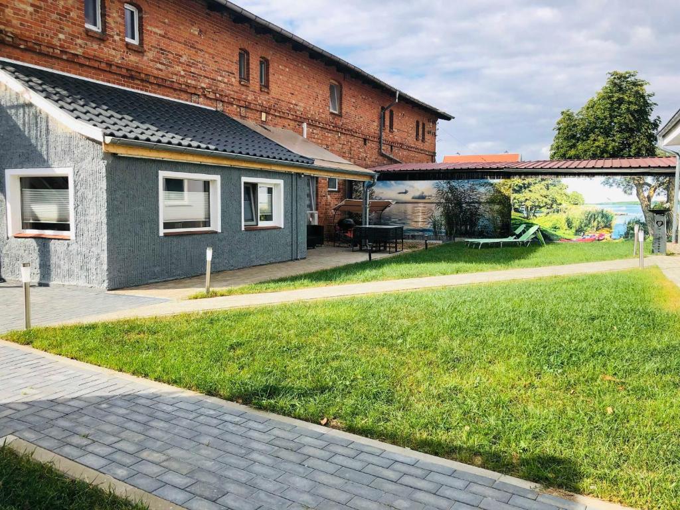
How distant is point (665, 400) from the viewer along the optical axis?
4609 millimetres

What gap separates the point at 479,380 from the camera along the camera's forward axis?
16.7 ft

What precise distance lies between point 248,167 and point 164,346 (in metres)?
7.66

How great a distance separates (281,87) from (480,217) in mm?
9098

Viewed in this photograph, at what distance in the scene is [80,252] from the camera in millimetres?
10367

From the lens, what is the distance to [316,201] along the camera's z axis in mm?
21453

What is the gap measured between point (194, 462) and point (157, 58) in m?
13.2

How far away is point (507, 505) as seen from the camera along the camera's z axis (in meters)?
3.11

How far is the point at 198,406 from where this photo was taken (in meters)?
4.58

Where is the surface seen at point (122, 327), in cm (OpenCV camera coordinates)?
(-270, 90, 710)

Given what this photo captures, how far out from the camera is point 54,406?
14.9ft

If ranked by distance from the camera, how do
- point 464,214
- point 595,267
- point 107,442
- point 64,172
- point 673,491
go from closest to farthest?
point 673,491 < point 107,442 < point 64,172 < point 595,267 < point 464,214

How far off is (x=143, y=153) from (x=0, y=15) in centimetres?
400

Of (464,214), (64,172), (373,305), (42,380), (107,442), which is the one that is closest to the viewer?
(107,442)

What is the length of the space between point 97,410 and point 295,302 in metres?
4.69

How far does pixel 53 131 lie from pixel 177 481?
8.92 metres

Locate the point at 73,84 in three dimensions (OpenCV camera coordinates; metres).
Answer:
(-5.45, -3.48, 11.70)

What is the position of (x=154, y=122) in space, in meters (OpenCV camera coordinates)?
(-3.80, -2.71, 11.72)

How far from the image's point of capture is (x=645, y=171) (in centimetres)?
1991

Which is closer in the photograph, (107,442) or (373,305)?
(107,442)

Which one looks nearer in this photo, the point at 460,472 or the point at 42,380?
the point at 460,472

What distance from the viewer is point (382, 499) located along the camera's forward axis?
3162mm
